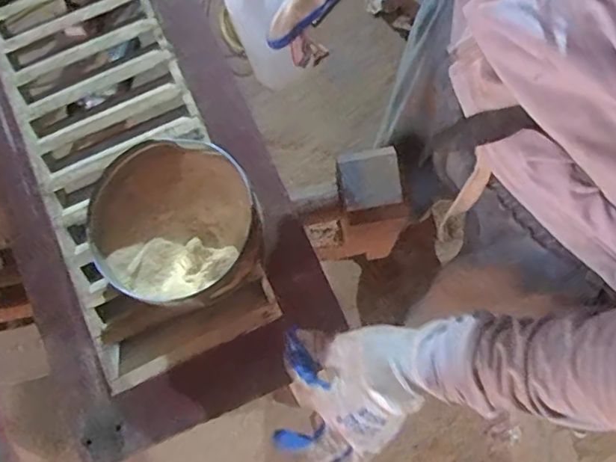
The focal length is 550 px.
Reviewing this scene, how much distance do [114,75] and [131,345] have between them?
285 millimetres

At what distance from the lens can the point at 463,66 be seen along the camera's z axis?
1.201 feet

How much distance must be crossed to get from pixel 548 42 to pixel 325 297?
0.313 meters

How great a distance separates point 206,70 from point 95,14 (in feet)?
0.481

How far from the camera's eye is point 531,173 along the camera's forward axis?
0.334m

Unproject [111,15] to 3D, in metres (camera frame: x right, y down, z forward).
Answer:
(-0.215, -0.235, 0.608)

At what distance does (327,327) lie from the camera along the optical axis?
51.1cm

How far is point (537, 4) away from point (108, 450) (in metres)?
0.483

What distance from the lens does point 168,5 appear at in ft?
1.963

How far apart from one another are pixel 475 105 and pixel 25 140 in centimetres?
44.6

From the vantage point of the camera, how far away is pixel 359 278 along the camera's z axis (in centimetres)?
126.2

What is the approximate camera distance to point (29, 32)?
612 millimetres

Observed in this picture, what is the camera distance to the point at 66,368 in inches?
20.31

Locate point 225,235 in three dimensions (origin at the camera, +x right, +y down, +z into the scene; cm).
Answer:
(-7.9, 0.4, 53.1)

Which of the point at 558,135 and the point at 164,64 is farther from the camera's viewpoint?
the point at 164,64

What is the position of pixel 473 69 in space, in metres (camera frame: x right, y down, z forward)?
(0.108, -0.106, 0.358)

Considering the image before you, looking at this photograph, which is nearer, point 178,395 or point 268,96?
point 178,395

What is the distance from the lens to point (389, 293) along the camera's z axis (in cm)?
124.8

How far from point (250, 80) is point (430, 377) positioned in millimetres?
1136

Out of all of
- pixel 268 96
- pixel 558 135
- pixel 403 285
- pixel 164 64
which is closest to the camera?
pixel 558 135

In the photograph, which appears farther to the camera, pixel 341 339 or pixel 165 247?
pixel 165 247

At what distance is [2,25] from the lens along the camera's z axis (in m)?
0.611

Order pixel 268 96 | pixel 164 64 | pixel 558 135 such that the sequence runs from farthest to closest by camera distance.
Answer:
pixel 268 96 → pixel 164 64 → pixel 558 135
